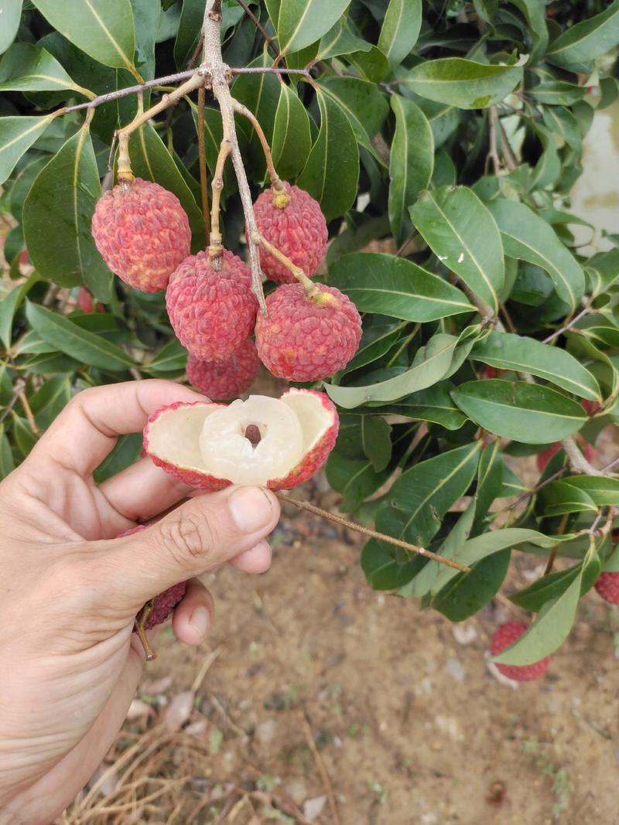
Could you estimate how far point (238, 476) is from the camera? About 28.6 cm
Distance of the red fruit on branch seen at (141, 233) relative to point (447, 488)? About 15.3 cm
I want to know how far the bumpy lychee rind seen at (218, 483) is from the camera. About 28.5 cm
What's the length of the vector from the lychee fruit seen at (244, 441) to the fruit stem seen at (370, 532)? About 5.1 cm
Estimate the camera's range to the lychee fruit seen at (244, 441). About 29.3 cm
